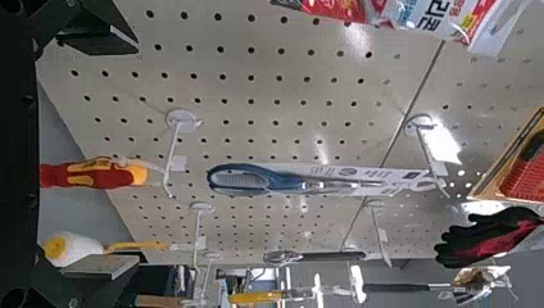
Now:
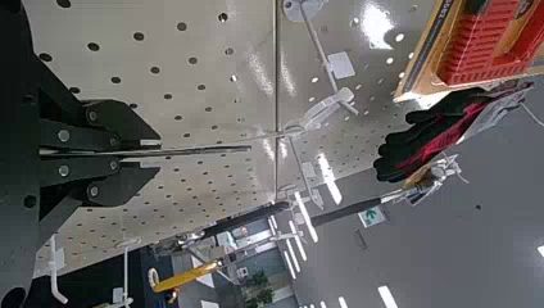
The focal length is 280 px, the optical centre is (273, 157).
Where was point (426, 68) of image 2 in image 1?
[493, 183]
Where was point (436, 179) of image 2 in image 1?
[486, 283]
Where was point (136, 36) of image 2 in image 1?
[324, 123]
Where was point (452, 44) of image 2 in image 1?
[511, 173]
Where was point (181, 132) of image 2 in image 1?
hidden
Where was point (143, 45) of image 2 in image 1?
[324, 128]
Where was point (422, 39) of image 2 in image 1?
[493, 166]
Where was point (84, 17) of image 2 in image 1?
[308, 110]
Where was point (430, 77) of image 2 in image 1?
[494, 189]
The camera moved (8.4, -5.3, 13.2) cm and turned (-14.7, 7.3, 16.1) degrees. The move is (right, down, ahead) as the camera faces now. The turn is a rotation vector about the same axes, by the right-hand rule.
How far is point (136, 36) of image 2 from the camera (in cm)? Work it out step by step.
Match in image 1: (324, 123)
Lens distortion: small
Corrected for the turn = (324, 123) rotated by (14.7, -7.3, -16.1) degrees = (268, 39)
Parallax in x = 268 − 136 = 132 px
Pixels from centre = 268 − 273 = -5 px
Depth = (focal length × move right − pixels from centre × move ahead) ÷ parallax = (280 × 8.4 − (-5) × 13.2) ÷ 132 = (2352 − (-66)) ÷ 132 = 2418 ÷ 132 = 18.3 cm
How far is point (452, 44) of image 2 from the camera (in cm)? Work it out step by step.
Match in image 1: (511, 173)
Lens distortion: small
Corrected for the turn = (511, 173) rotated by (14.7, -7.3, -16.1) degrees = (450, 44)
Parallax in x = 450 − 452 = -2 px, too small to triangulate
Depth ≈ 17.1 cm
